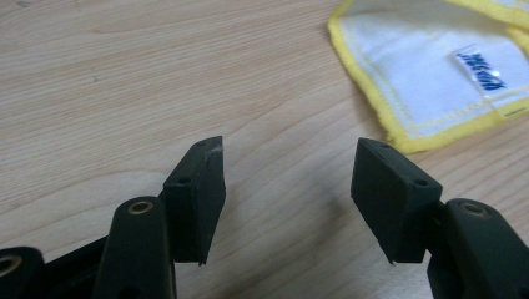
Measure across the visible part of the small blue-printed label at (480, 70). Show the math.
Real size ≈ 2.7 cm
Edge pixels: (463, 48), (498, 92)
Apparent size = √((498 − 463)² + (92 − 48)²) = 56 px
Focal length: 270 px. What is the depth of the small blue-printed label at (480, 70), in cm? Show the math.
Depth = focal length × real size ÷ apparent size = 270 × 2.7 ÷ 56 = 13.0 cm
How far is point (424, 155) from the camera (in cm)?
12.4
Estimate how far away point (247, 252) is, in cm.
10.3
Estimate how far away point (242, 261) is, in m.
0.102
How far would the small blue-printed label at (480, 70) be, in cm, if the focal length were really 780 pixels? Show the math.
Depth = focal length × real size ÷ apparent size = 780 × 2.7 ÷ 56 = 37.6 cm
